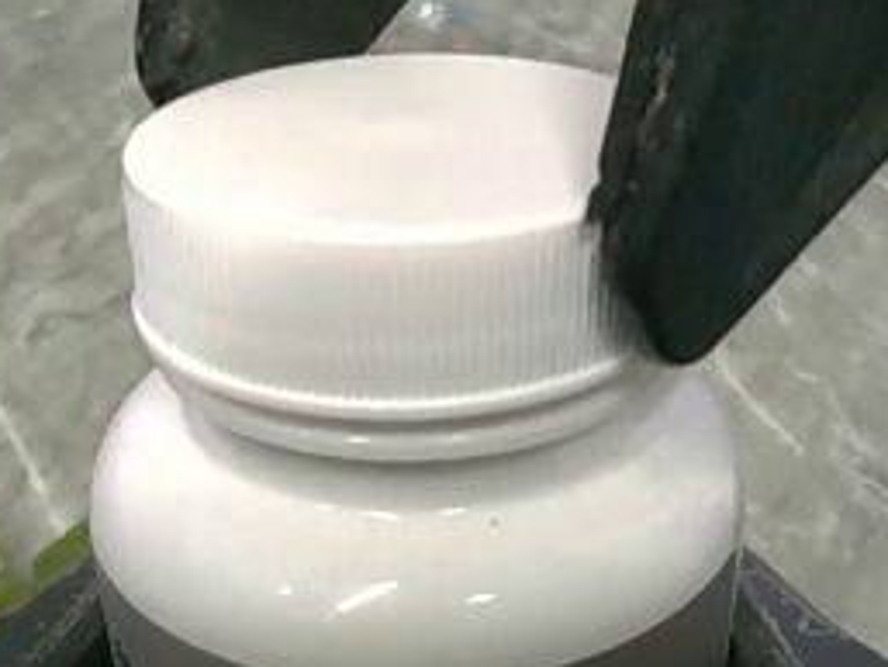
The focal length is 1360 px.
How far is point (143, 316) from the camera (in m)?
0.089
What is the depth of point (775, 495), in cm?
43.4
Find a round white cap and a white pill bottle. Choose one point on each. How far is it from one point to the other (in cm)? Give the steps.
Round white cap: at (364, 243), depth ≈ 7.8 cm
White pill bottle: at (419, 520), depth ≈ 8.5 cm
Offset across the image ≈ 1.7 cm
Depth offset = 8.5 - 7.8 = 0.7 cm
Total distance = sqrt(offset across the image^2 + depth offset^2) = sqrt(1.7^2 + 0.7^2) = 1.8 cm
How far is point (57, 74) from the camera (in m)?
0.528
